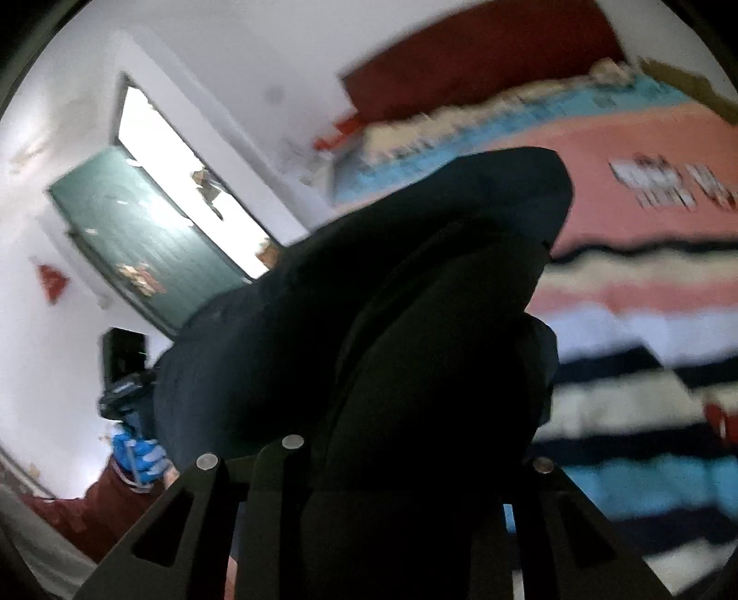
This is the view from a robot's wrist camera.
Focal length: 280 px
How do the point at (x=587, y=201) and the point at (x=264, y=226) compare, which is closer to the camera?
1. the point at (x=264, y=226) 2. the point at (x=587, y=201)
=> 2
I want to know how far the point at (x=419, y=100) is from the camera.
1. 0.637 m 2. 0.364 m 3. 1.956 m 4. 1.116 m
=> 4
So how far is the point at (x=389, y=182) from the point at (x=154, y=207)?
1. 0.925 m 2. 1.818 m
=> 2
Can you tell me whether the point at (x=154, y=207) or the point at (x=252, y=85) is closer to the camera?
1. the point at (x=252, y=85) 2. the point at (x=154, y=207)
=> 1
Camera distance of the point at (x=389, y=182)?
1. 3.300 m 2. 1.778 m 3. 0.958 m
=> 3
How far apart are the point at (x=611, y=316) and the point at (x=419, y=100) in real space, point to point?
1. 2.865 m 2. 5.858 m 3. 1.401 m
=> 3
